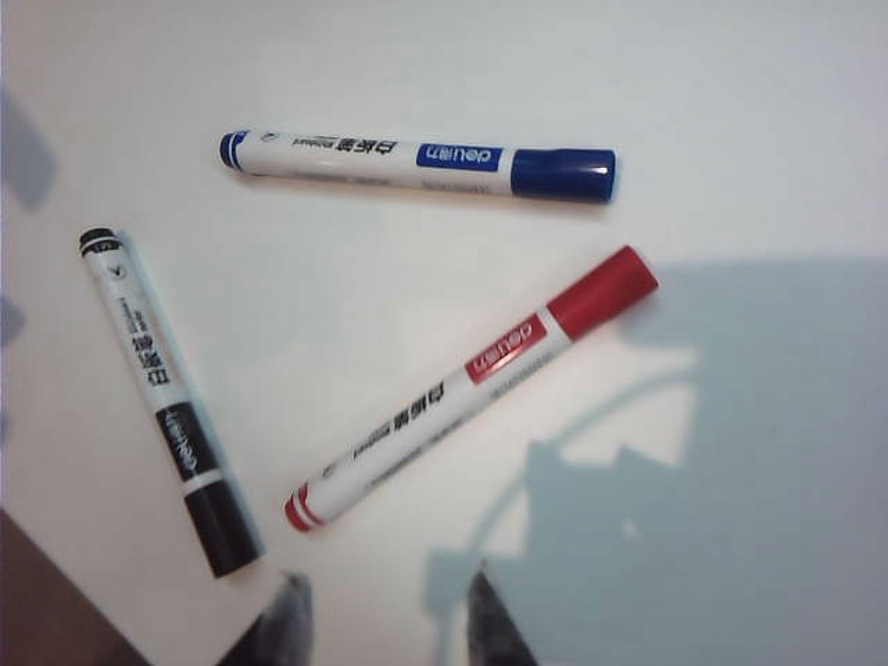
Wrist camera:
In top-left-origin pixel coordinates, would checking whether the y of the red marker at (620,280) exceeds the y of the blue-capped marker at (575,174) return true? yes
On a slide of this picture viewed from its reverse side, which way from the black marker at (219,523) is the blue-capped marker at (575,174), right or left? left
In the camera image, is it false that the black marker at (219,523) isn't on the red marker at (620,280)'s right? no
From the middle of the image, which direction, left or right, should a sideways sweep go so that it reaches the border having never met the red marker at (620,280)? left
